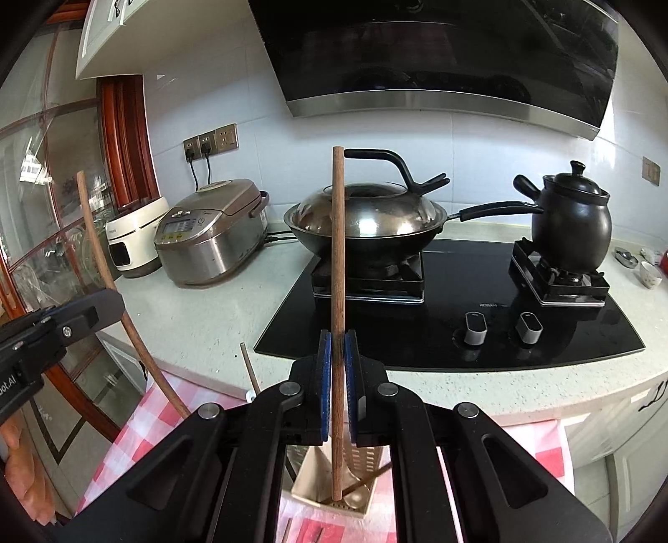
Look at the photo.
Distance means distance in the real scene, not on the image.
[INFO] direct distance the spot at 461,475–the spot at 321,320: 40 centimeters
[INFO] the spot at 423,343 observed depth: 37 centimeters
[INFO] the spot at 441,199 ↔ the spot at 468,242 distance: 16 centimeters
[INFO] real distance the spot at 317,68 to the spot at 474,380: 70 centimeters
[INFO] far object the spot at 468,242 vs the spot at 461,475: the spot at 468,242
